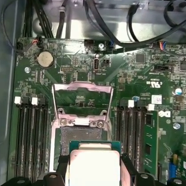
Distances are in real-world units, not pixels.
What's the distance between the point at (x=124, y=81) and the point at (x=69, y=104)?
I get 7.6 cm.

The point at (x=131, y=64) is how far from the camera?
It's roughly 23.2 cm from the lens.

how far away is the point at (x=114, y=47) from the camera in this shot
The depth is 23.2 cm.

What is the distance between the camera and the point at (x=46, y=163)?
The point at (x=46, y=163) sits about 21.7 cm away.

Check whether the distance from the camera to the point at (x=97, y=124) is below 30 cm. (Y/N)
Y

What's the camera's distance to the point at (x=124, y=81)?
Estimated at 22.8 cm.

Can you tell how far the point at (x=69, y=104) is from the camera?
I'd say 22.4 cm.

